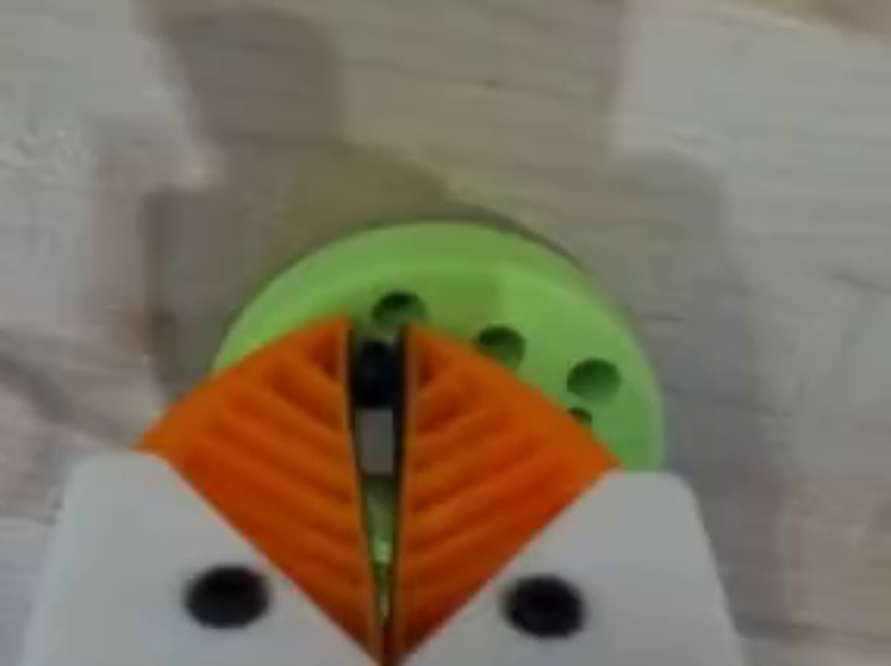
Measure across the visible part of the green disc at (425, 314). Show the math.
True size ≈ 7.2 cm
Endpoints: (274, 278), (650, 368)
Apparent size = √((650 - 274)² + (368 - 278)²) = 387 px
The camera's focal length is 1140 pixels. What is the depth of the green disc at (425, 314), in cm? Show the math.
Depth = focal length × true size / apparent size = 1140 × 7.2 / 387 = 21.2 cm
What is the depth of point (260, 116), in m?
0.204
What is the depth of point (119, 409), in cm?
23.1
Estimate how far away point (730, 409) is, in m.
0.237
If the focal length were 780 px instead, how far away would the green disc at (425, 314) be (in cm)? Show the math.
Depth = focal length × true size / apparent size = 780 × 7.2 / 387 = 14.5 cm
